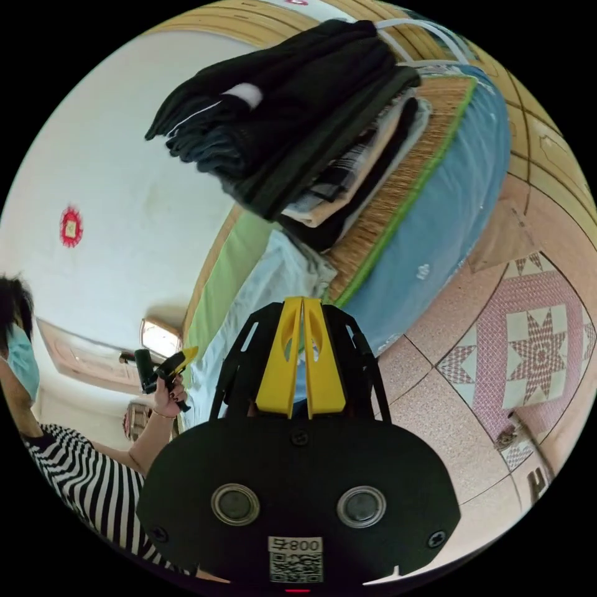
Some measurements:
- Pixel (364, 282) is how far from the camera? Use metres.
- 0.242 m from the camera.
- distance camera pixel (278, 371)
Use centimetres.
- 7.1 cm, roughly.
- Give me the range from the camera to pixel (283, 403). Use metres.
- Somewhere near 0.060 m.
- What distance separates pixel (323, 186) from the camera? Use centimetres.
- Roughly 18.8 cm from the viewpoint.
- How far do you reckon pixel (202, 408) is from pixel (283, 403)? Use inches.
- Somewhere around 27.7 in.
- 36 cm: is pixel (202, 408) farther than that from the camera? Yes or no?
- yes
